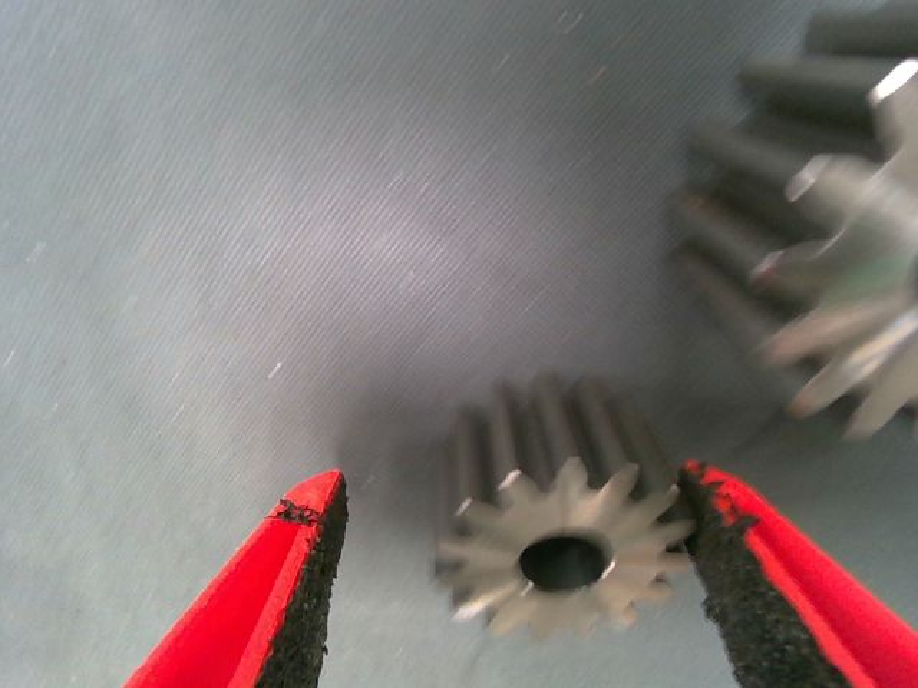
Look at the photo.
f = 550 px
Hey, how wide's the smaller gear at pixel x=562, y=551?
The smaller gear at pixel x=562, y=551: about 3.7 cm.
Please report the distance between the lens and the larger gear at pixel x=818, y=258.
6.0 cm from the camera.
